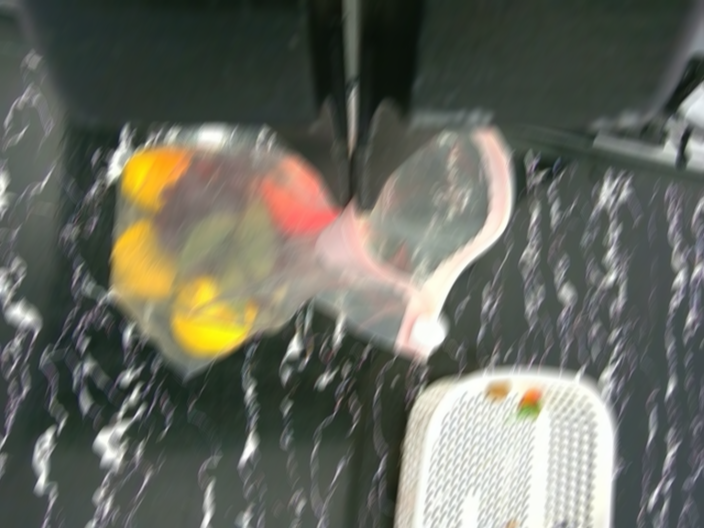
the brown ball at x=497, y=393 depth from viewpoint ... 50.4 centimeters
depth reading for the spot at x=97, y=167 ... 39.3 centimeters
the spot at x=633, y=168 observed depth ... 61.6 centimeters
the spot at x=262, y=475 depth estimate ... 43.3 centimeters
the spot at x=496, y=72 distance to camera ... 3.2 centimeters
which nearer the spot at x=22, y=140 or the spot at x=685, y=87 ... The spot at x=22, y=140
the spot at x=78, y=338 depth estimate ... 38.4 centimeters
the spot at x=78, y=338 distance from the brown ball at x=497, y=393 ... 44.4 centimeters
